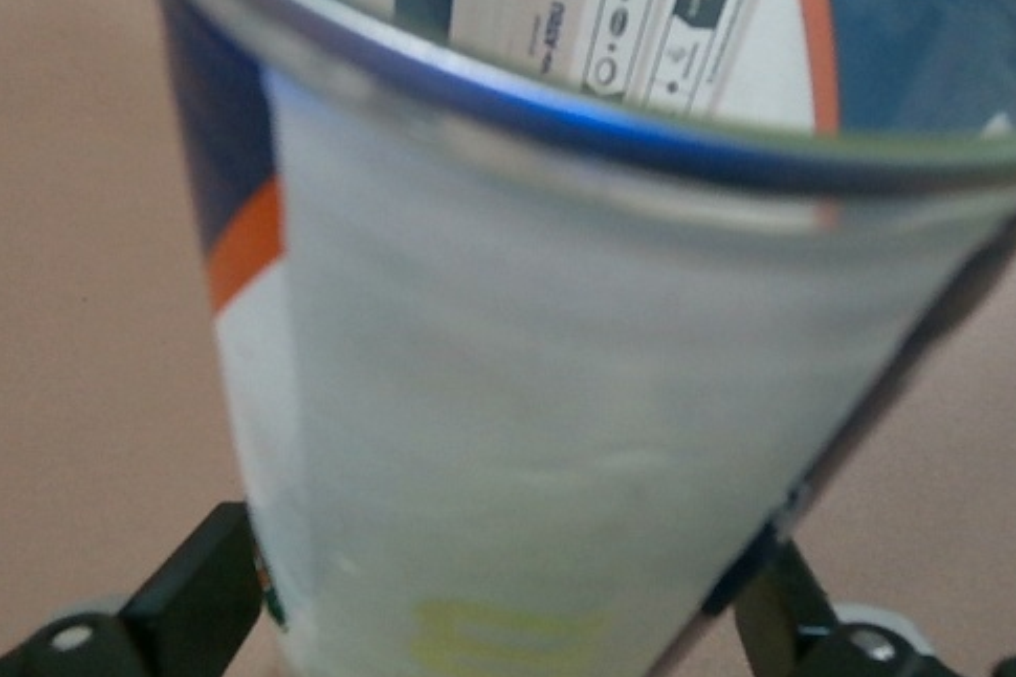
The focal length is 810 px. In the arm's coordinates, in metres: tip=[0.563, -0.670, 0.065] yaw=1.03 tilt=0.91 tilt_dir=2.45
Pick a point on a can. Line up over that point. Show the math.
Can: at (587, 265)
Going straight down, the gripper lands at: (468, 669)
Error right in the image ≈ -0.005 m (measured parallel to the ground, though from here the point appears right of the landing spot)
Error up in the image ≈ -0.026 m (measured parallel to the ground, though from here the point appears above the landing spot)
Image right, in the arm's axes = (cos(yaw), sin(yaw)) = (cos(1.03), sin(1.03)) = (0.515, 0.857)
Image up, in the arm's axes = (-sin(yaw), cos(yaw)) = (-0.857, 0.515)
Move = error right × image right + error up × image up = -0.005 × (0.515, 0.857) + (-0.026) × (-0.857, 0.515) = (0.020, -0.018) m
New position = tip + move = (0.563, -0.670) + (0.020, -0.018) = (0.583, -0.688) m
Length of the move = √(0.020² + (-0.018)²) = 0.027 m
Lined up already (within 0.02 m)? 0.027 ≥ 0.02, so no
